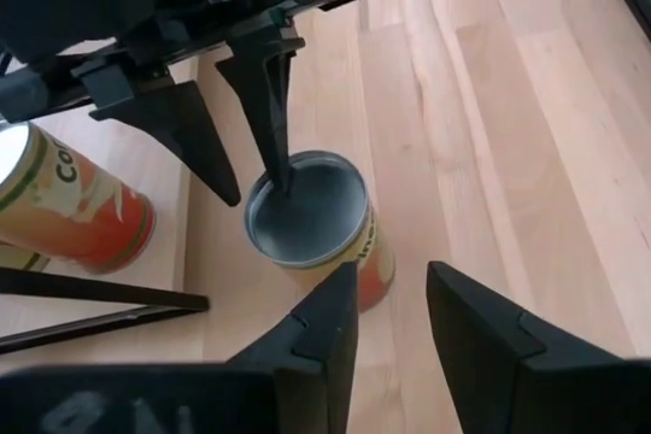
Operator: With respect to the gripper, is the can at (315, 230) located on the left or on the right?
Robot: left
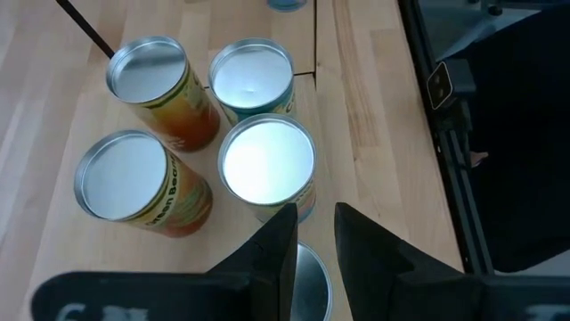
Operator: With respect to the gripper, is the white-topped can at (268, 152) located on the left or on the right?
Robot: left
